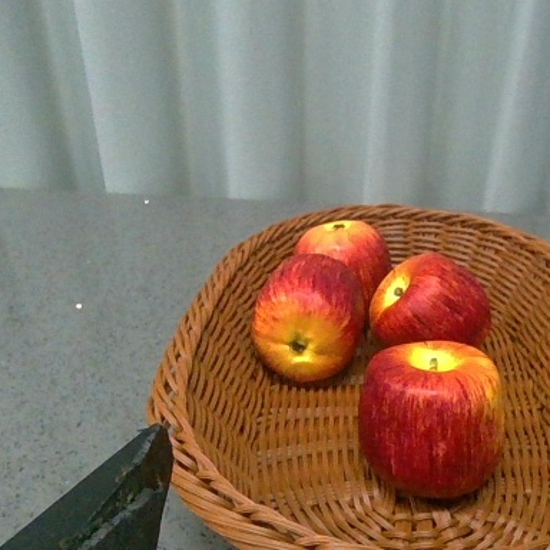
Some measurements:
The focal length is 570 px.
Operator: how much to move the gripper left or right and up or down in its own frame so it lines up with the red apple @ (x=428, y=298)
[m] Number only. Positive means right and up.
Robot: [0.03, -0.08]
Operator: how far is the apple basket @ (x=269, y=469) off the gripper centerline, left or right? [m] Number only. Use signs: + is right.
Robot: -0.05
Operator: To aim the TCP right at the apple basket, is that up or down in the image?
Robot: down
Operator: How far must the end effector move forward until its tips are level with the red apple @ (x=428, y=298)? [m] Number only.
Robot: 0.20
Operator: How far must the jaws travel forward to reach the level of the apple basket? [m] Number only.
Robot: 0.13
